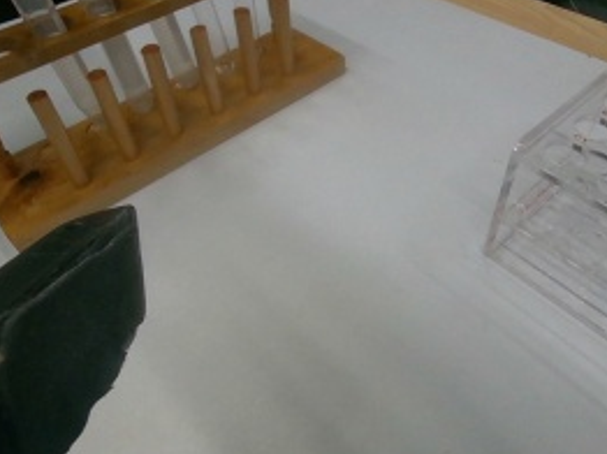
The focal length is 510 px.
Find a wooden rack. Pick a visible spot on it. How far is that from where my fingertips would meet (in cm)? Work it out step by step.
Where the fingertips would meet: pixel (375, 225), depth ~ 11.2 cm
Wooden rack: pixel (45, 184), depth ~ 28.1 cm
Forward = object depth - fingertip depth = 28.1 - 11.2 = 16.9 cm
Right of the fingertips ~ -17.1 cm
Down from the fingertips ~ -1.3 cm
Distance = sqrt(forward**2 + right**2 + down**2) = sqrt(16.9**2 + (-17.1)**2 + (-1.3)**2) = 24.1 cm
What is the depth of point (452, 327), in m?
0.23
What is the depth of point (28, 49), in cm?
24.7
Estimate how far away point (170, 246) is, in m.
0.27
